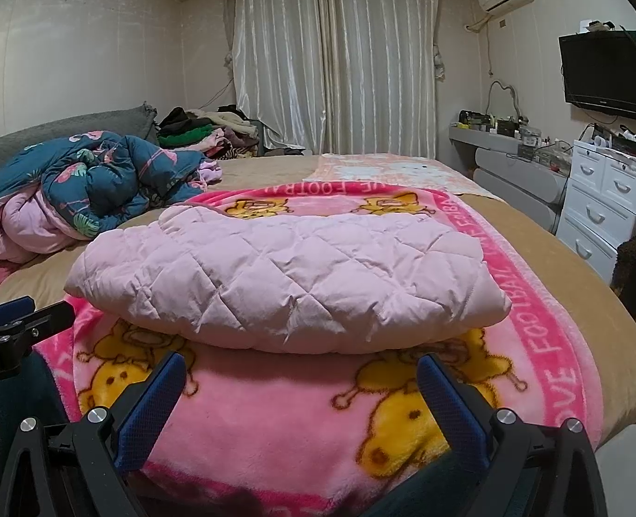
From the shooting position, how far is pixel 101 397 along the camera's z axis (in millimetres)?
258

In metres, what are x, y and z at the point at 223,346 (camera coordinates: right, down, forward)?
(-0.107, 0.100, 0.302)

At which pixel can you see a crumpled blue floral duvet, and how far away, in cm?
(90, 180), 77.9 cm

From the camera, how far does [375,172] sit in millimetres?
1281

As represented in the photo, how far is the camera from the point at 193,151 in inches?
46.50

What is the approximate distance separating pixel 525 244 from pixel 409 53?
2.765m

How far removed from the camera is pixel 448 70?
2369 millimetres

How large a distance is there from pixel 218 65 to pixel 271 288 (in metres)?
3.312

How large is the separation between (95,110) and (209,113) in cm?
112.1

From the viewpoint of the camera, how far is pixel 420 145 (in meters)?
2.786

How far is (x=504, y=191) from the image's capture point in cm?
174.1

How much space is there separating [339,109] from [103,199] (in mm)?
2458

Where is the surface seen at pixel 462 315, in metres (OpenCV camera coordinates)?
(0.143, 0.054, 0.251)

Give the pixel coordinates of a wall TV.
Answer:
(604, 75)

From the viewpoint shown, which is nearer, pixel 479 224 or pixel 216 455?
pixel 216 455

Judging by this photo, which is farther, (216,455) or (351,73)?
(351,73)

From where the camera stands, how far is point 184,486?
0.203 meters

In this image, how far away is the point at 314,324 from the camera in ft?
0.888

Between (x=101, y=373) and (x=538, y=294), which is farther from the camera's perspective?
(x=538, y=294)
